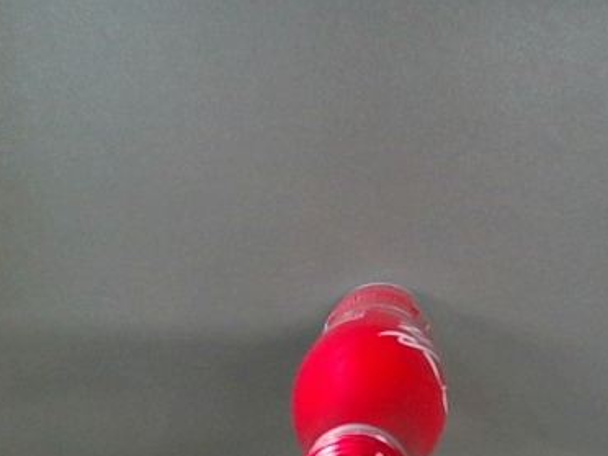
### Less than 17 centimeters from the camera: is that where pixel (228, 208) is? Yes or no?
no

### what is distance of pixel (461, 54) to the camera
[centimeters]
29.1 centimeters

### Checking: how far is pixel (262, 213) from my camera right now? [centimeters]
30.8 centimeters

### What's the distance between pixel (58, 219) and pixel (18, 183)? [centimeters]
2.5 centimeters

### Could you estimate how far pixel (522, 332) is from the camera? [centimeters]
29.0 centimeters

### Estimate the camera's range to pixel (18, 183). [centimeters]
32.7 centimeters

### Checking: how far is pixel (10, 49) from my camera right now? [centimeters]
32.5 centimeters

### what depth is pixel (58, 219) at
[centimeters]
32.4 centimeters

